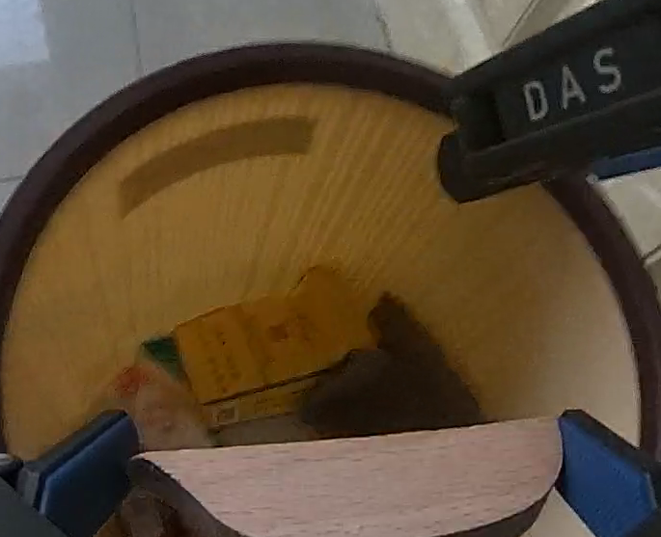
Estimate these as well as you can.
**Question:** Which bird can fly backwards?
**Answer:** A hummingbird

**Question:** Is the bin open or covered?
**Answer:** The bin is open at the top.

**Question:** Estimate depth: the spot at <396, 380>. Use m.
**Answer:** 0.376

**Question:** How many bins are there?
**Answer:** Just one

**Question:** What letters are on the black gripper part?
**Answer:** DAS

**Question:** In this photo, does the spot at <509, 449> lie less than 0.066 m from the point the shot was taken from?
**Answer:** no

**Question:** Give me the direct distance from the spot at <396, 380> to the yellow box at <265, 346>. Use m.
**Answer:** 0.071

